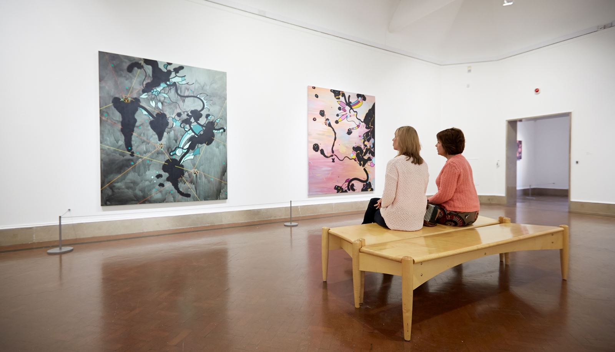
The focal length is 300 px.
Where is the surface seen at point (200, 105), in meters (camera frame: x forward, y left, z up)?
(5.44, 1.95, 1.29)

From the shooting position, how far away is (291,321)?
2.08 meters

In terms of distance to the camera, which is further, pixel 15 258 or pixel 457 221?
pixel 15 258

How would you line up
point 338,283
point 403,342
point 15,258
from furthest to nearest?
point 15,258 > point 338,283 > point 403,342

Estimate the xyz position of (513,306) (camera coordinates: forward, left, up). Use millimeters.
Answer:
(2291, -1584, -1009)

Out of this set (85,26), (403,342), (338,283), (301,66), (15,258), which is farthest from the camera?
(301,66)

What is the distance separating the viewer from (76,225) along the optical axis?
454cm

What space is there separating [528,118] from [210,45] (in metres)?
8.48

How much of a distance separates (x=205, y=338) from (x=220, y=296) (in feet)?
2.13

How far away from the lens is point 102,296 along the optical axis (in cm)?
256

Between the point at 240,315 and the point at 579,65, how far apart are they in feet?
31.2

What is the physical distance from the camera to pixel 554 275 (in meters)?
2.99

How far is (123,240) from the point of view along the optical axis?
15.0ft

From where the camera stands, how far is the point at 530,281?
282 centimetres

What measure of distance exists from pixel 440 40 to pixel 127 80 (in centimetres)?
835

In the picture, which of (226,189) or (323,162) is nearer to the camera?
(226,189)

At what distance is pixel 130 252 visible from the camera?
3.93 metres

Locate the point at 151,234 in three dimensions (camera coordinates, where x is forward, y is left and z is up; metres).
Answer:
(4.90, 2.57, -0.96)

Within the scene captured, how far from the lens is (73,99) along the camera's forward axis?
452 centimetres

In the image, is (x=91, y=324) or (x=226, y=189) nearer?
(x=91, y=324)

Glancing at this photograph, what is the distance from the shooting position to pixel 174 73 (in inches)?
206

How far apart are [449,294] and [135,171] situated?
480 centimetres

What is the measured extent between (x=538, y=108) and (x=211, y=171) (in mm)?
8549
